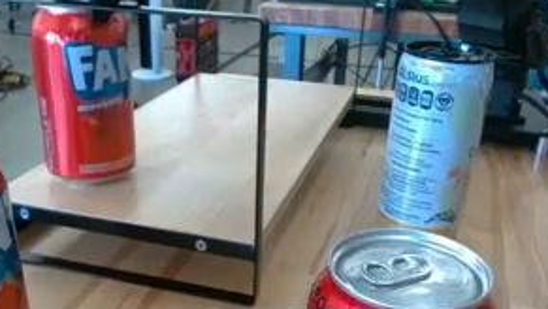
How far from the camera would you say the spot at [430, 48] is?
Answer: 15.3 in or so.
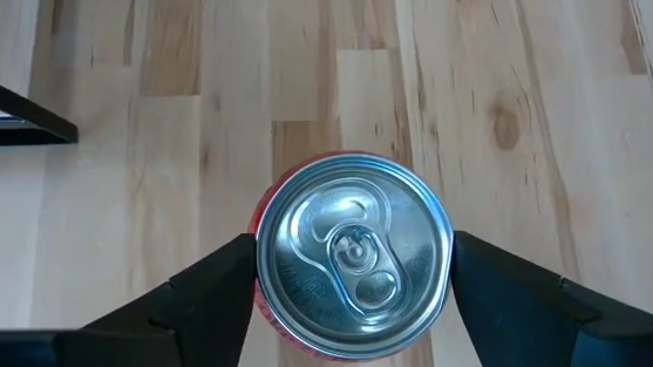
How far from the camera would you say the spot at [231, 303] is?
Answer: 3.2 in or so.
